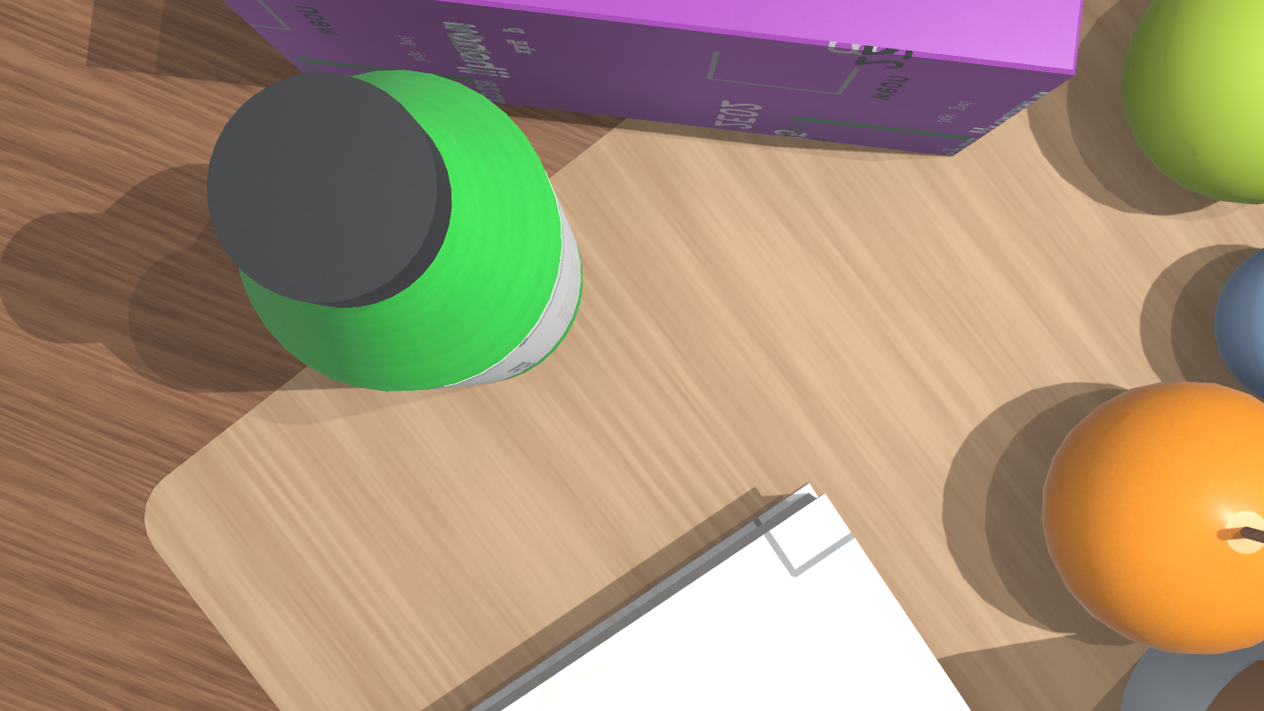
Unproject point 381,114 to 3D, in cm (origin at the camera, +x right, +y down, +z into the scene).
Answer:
(-3.3, -3.1, 16.0)

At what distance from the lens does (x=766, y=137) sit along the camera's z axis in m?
0.322

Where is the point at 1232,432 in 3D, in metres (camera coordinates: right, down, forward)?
(0.131, 0.017, 0.268)

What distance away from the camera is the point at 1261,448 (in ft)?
0.873

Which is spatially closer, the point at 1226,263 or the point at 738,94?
the point at 738,94

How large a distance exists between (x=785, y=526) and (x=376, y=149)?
0.165 meters

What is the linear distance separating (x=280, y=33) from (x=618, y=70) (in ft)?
0.249

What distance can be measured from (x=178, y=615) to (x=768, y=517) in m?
0.156

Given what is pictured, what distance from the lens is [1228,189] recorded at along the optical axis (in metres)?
0.288

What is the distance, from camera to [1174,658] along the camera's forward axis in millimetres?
307

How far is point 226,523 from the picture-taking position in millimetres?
321

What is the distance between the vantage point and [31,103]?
322 mm

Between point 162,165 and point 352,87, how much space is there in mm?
185

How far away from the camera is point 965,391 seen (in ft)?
1.052

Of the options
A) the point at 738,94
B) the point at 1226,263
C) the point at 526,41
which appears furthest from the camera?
the point at 1226,263

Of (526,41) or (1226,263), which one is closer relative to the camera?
(526,41)

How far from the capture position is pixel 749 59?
0.248 metres

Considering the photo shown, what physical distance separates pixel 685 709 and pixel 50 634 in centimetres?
16.8

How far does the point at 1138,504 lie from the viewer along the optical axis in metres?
0.268

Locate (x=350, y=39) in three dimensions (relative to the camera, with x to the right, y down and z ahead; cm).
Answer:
(-6.2, -7.0, 27.1)

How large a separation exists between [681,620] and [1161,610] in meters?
0.107

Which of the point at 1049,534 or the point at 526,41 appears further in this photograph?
the point at 1049,534

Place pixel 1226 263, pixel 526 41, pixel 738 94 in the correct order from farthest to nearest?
pixel 1226 263 > pixel 738 94 > pixel 526 41
